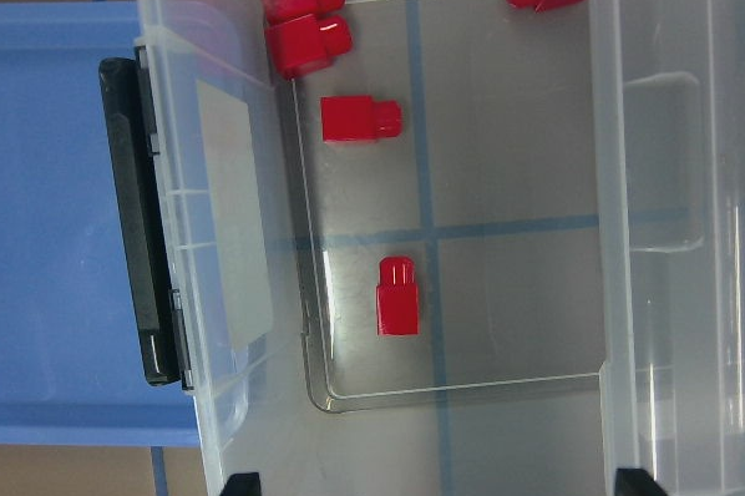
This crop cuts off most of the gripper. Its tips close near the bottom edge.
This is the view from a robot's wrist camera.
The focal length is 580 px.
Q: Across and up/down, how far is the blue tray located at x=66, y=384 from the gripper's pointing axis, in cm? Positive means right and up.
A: [-28.3, -6.9]
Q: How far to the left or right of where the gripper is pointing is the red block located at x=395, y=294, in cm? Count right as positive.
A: -1.0
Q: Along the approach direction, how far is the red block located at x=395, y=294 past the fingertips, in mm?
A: 268
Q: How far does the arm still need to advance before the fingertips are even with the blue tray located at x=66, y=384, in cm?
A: 31.1
